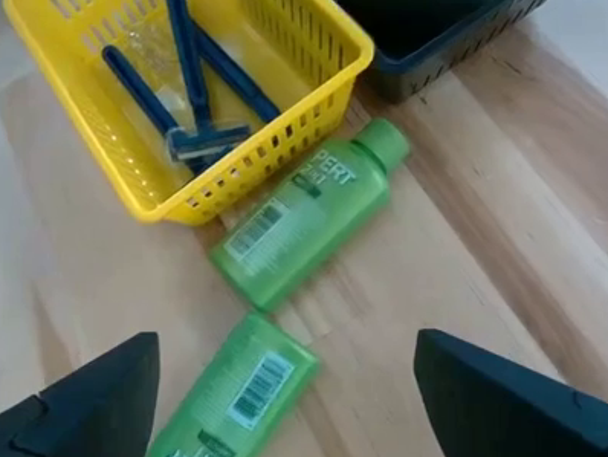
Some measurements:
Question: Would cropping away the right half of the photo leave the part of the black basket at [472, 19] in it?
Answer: No

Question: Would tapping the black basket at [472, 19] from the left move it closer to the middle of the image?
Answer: No

